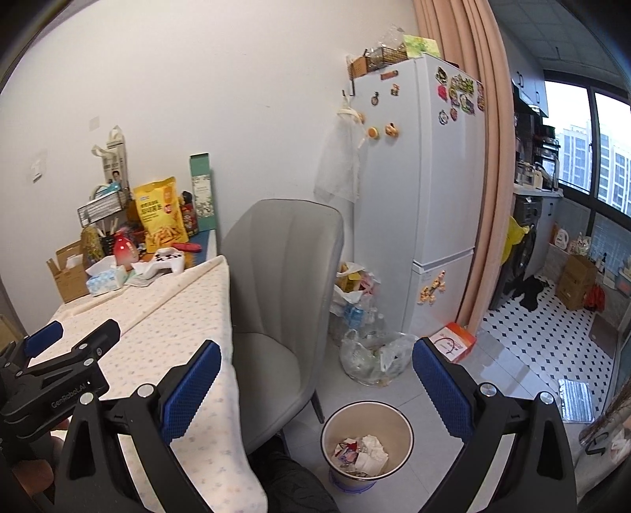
<question>Figure out whether point <406, 316> or point <285, 243> is nearer the camera.</question>
<answer>Point <285, 243></answer>
<question>what depth is point <425, 131> at
(in m)</question>
<answer>Approx. 0.703 m</answer>
<question>How long would a straight line from point <436, 81> to point <249, 192> be? (in m)</question>
<answer>Approx. 0.965 m</answer>
<question>which one is more distant point <206, 122> or point <319, 163></question>
<answer>Point <319, 163></answer>
<question>the camera and point <249, 192> more than 0.5 m apart? Write 1 for yes and 0 for no.</question>
<answer>1</answer>
<question>Depth reading at point <436, 81>? (in m)</question>
<answer>Approx. 0.595 m</answer>
<question>I want to know how far point <206, 122> is from point <285, 243>. (in m)</question>
<answer>Approx. 0.742 m</answer>
